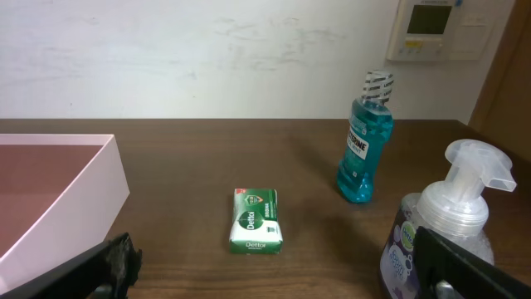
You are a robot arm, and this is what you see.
Input: Is the pump bottle at [446, 208] less than 8.9 centimeters away from the gripper tips or not?
A) Yes
B) No
Output: B
Input: Is the teal mouthwash bottle at [371, 119] rightward of where the gripper currently is?
A) Yes
B) No
Output: A
Input: Is the separation between the green soap packet and the tool tip below 30 centimeters?
A) No
B) Yes
Output: B
Input: Tell me whether the jaws would still fall short of the teal mouthwash bottle at [371, 119] once pushed 30 centimeters along their axis.
A) Yes
B) No
Output: B
